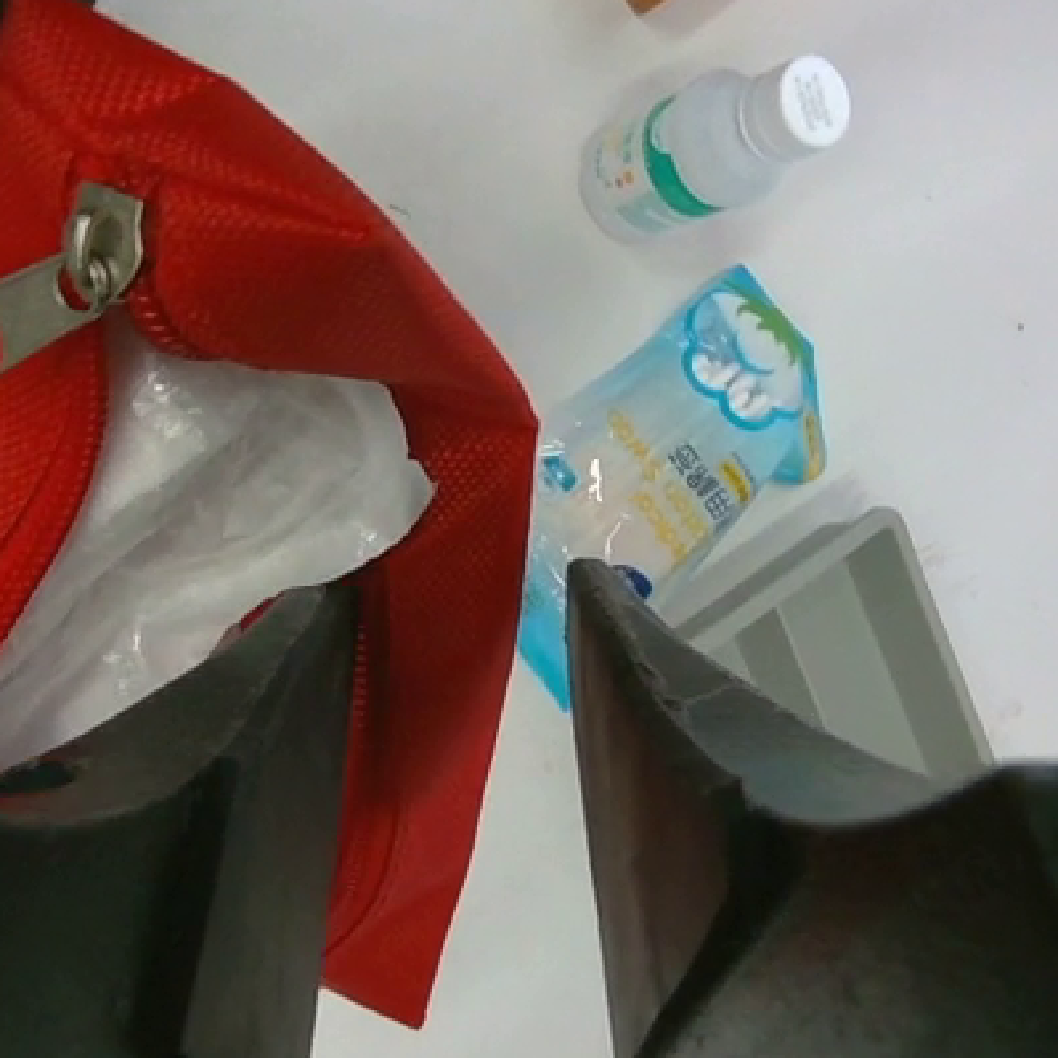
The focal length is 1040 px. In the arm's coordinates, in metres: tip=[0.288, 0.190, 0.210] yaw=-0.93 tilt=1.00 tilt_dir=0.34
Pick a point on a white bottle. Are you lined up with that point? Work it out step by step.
White bottle: at (714, 147)
Where the gripper would land if it went straight down: (461, 579)
Offset right in the picture ≈ 0.147 m
Offset up in the picture ≈ 0.126 m
Picture right, in the arm's axes = (cos(yaw), sin(yaw)) = (cos(-0.93), sin(-0.93)) = (0.598, -0.802)
Picture up, in the arm's axes = (-sin(yaw), cos(yaw)) = (0.802, 0.598)
Move = offset right · picture right + offset up · picture up = 0.147 · (0.598, -0.802) + 0.126 · (0.802, 0.598) = (0.189, -0.043) m
Goal = tip + move = (0.288, 0.190) + (0.189, -0.043) = (0.477, 0.147) m
Distance to move = √(0.189² + (-0.043)²) = 0.194 m
Lined up (within 0.02 m)? 0.194 ≥ 0.02, so no
